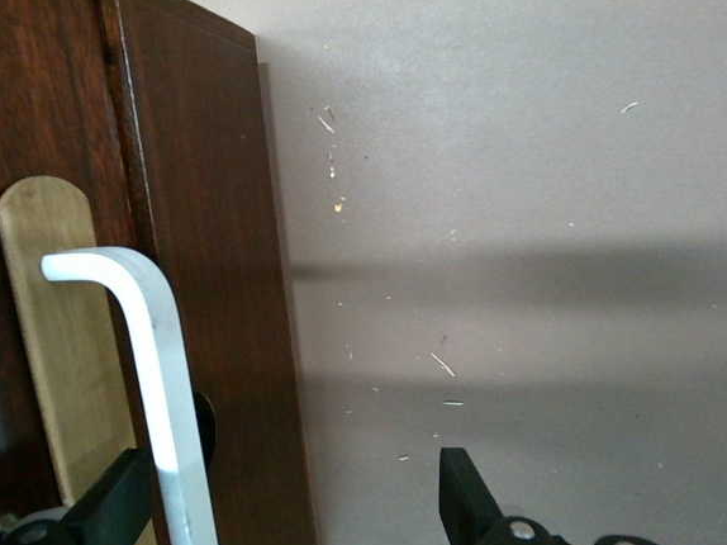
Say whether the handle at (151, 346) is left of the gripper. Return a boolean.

True

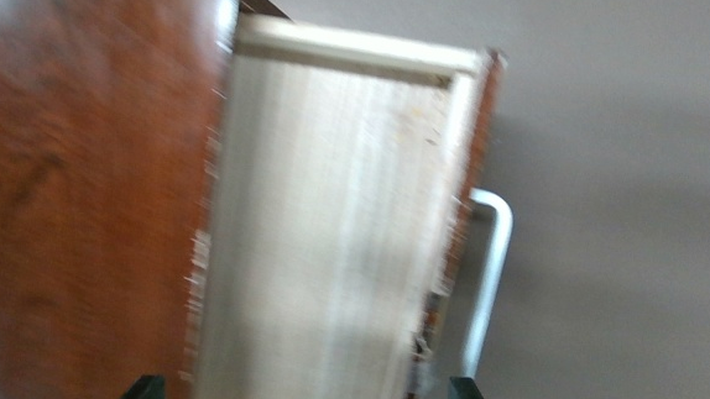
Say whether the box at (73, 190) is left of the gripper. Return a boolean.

True

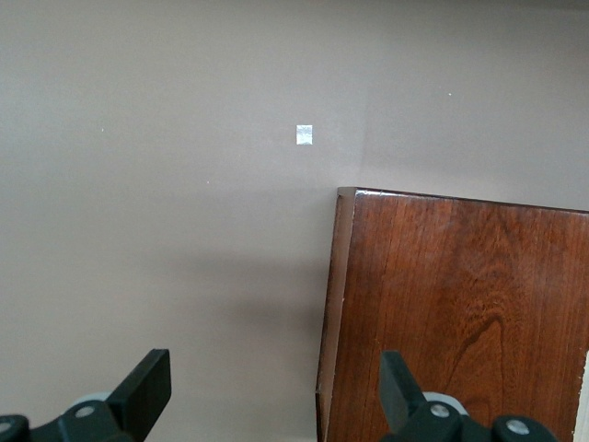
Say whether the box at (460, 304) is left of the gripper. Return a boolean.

False

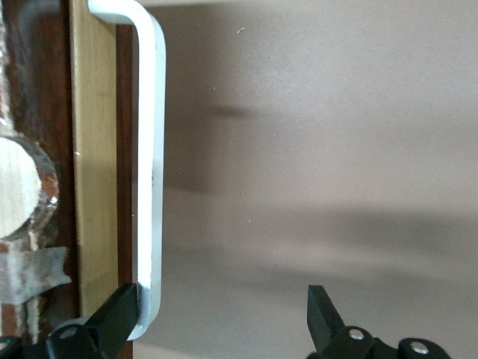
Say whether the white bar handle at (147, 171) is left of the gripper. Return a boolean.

True

